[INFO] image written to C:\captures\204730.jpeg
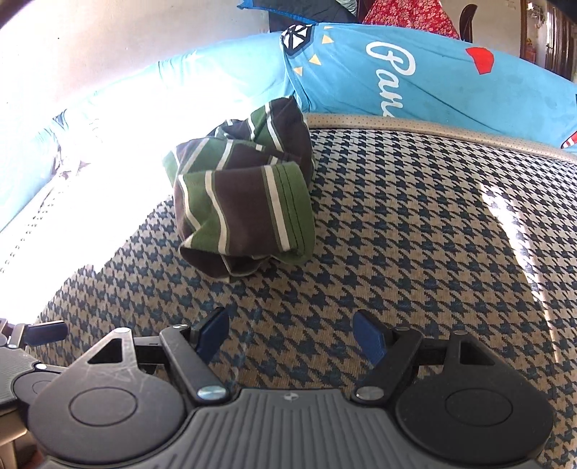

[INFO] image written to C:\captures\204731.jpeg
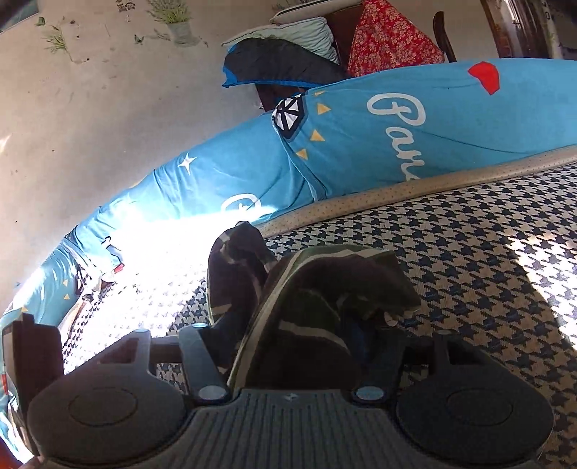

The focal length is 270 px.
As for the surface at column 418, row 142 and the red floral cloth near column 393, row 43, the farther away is the red floral cloth near column 393, row 43.
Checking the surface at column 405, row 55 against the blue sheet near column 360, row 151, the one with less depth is the blue sheet near column 360, row 151.
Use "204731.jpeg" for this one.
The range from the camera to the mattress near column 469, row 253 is 23 centimeters.
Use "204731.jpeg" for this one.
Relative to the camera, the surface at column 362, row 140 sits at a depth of 35 centimeters.
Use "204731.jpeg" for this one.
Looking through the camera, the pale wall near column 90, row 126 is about 72 centimeters away.
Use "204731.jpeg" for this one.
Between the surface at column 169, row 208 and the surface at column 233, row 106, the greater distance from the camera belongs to the surface at column 233, row 106.
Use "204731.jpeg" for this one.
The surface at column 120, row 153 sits 85 centimeters from the camera.
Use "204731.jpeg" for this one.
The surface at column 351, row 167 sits 37 centimeters from the camera.
